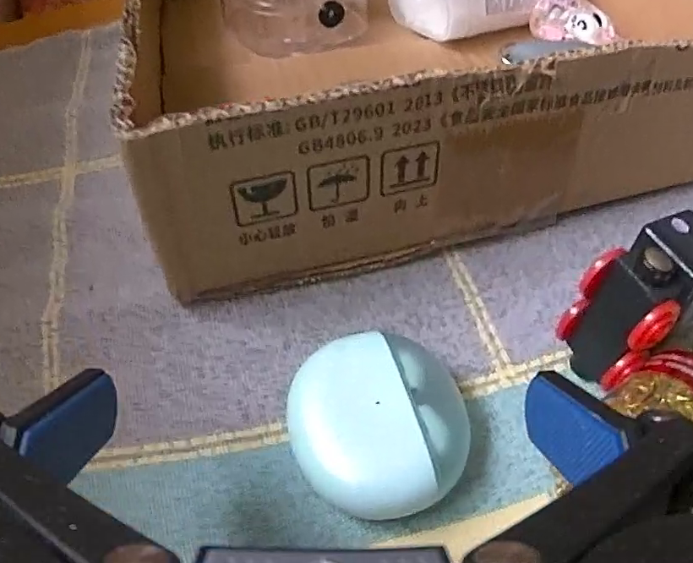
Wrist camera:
Between the point at (x=570, y=24) and the cardboard box at (x=498, y=182), what's the distance?
=> 4.8 inches
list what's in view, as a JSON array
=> ["pale blue rounded case", "open cardboard box", "clear plastic container", "white container", "small pink item", "black toy with red wheels", "patterned cloth", "gripper jaws with blue pads"]
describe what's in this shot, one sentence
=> A gripper with blue pads is open around a pale blue rounded case on a patterned cloth, with an open cardboard box behind it and a black toy with red wheels to the right.
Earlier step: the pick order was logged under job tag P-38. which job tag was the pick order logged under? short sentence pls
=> It was logged under job tag P-38.
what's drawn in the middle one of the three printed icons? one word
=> Umbrella
Checking: how far is the pale blue round case at (x=375, y=436) from my camera right now?
=> 6.6 inches
What's the z-distance of the surface at (x=339, y=467) from the camera?
=> 6.5 inches
